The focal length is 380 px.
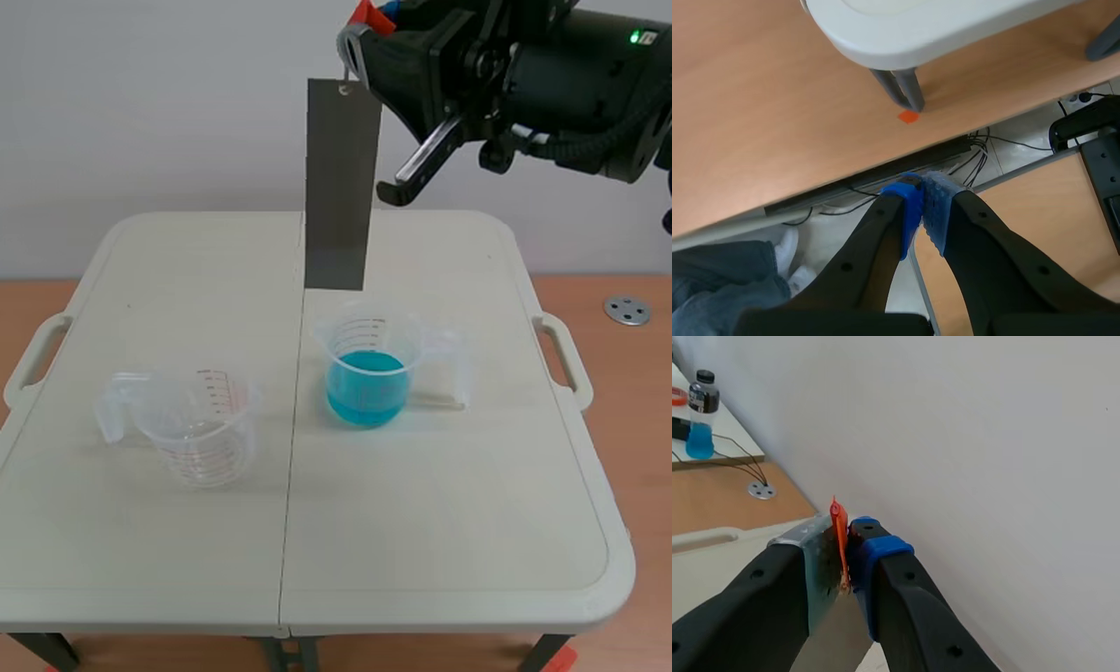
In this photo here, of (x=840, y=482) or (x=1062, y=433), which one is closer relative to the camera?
(x=1062, y=433)

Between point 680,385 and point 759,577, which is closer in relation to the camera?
point 759,577

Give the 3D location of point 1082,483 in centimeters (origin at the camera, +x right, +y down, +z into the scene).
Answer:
(25.9, -2.8, 53.4)

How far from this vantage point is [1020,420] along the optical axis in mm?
581

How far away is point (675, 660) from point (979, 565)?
25.31 inches

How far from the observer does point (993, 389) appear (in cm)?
60.3

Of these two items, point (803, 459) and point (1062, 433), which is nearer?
point (1062, 433)

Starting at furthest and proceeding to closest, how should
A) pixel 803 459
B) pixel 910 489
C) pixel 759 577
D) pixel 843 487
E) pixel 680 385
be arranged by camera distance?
pixel 680 385 > pixel 803 459 > pixel 843 487 > pixel 910 489 > pixel 759 577

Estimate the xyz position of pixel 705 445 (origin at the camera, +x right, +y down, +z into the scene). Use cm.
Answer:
(-49.1, -15.2, 96.0)

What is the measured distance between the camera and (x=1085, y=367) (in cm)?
51.1

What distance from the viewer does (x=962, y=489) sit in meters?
0.671

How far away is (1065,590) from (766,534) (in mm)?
451

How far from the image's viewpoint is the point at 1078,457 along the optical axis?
53.3 centimetres

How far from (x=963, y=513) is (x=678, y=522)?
0.591 metres

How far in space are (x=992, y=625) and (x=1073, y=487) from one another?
0.917ft

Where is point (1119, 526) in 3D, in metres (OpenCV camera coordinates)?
(0.297, 0.030, 0.510)

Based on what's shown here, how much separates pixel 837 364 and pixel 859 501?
0.303 metres

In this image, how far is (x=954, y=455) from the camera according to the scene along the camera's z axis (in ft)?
2.198

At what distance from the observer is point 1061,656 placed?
0.587m

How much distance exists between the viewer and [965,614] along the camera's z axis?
0.704 meters

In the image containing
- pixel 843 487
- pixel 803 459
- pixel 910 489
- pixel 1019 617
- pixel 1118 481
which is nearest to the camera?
pixel 1118 481

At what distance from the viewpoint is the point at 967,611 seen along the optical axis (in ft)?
2.294

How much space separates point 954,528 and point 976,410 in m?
0.209
